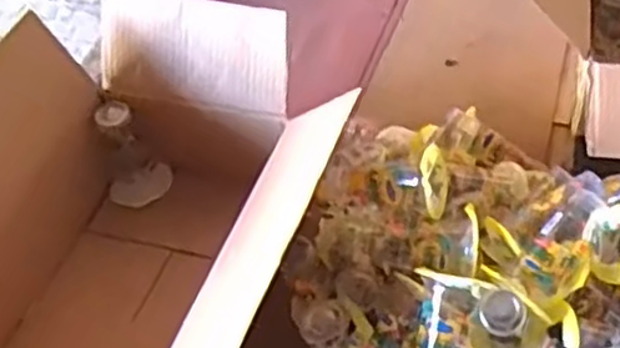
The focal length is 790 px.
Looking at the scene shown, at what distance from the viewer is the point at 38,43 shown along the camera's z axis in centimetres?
86.5

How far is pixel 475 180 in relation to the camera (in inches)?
34.08

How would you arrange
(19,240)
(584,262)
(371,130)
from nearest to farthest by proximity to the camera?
(584,262)
(19,240)
(371,130)

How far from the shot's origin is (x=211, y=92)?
0.920m

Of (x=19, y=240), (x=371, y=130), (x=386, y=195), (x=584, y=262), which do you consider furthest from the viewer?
(x=371, y=130)

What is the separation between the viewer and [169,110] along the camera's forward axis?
94.1cm

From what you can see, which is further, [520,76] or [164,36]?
[520,76]

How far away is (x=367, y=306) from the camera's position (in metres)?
0.788

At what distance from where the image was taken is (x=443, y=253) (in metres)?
0.756

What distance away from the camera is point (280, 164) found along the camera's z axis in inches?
33.01

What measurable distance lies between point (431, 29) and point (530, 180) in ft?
1.141

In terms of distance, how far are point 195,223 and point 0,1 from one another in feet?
1.748

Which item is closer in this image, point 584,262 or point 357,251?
point 584,262

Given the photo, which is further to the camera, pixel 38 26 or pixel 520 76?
pixel 520 76

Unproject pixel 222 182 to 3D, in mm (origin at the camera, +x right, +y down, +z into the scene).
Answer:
(-99, 10, 957)

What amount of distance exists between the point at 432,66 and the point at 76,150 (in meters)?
0.473

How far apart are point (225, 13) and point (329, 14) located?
319 millimetres

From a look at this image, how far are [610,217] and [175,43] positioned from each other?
1.671 feet

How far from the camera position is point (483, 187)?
870 mm

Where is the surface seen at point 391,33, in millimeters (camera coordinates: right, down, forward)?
(121, -206, 1144)

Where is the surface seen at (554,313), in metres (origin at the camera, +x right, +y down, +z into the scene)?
(0.227, 0.130, 0.714)

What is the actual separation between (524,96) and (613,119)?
0.683 feet

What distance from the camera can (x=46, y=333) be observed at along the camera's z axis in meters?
0.896
